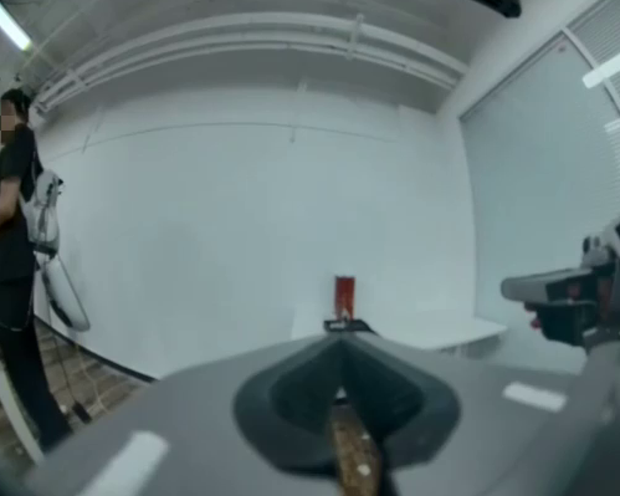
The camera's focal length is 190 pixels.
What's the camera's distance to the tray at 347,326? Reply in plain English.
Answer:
Around 0.90 m.
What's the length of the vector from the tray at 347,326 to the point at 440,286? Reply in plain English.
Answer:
It comes to 0.96 m.
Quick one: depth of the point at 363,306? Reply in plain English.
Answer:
1.24 m from the camera.
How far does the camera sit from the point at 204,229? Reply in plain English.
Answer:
Close to 1.21 m.
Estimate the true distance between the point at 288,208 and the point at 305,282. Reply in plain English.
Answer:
I'd say 0.51 m.
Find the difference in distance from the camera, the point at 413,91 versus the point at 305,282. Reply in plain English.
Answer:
I'd say 0.24 m.
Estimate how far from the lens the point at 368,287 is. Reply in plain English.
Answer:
It's 1.25 m away.
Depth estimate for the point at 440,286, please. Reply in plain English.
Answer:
Somewhere near 1.30 m.
